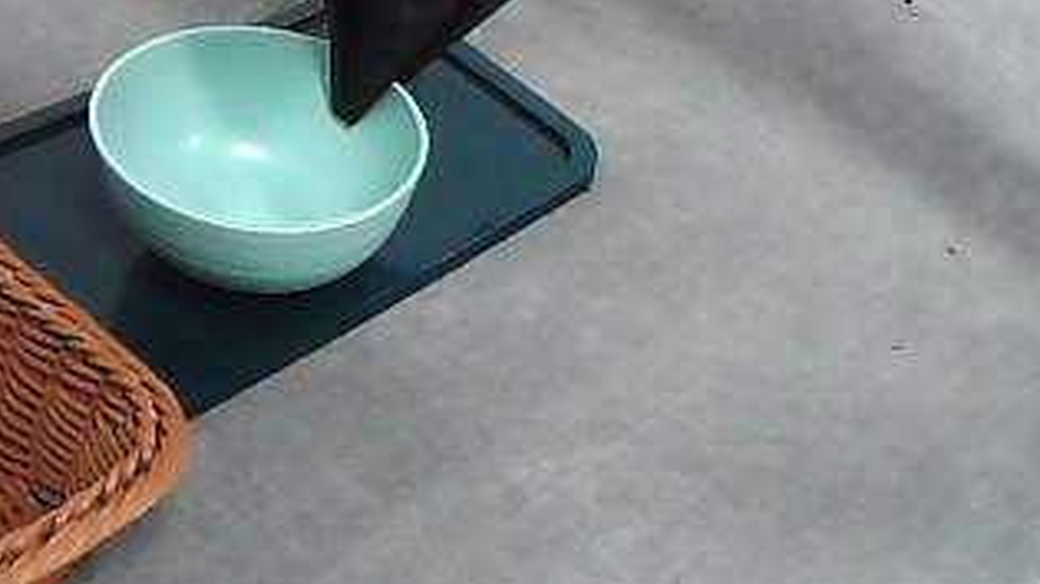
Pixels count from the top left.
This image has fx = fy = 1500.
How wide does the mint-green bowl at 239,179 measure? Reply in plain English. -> I'd estimate 0.117m.
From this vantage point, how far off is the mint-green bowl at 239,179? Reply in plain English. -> I'd say 0.599m.
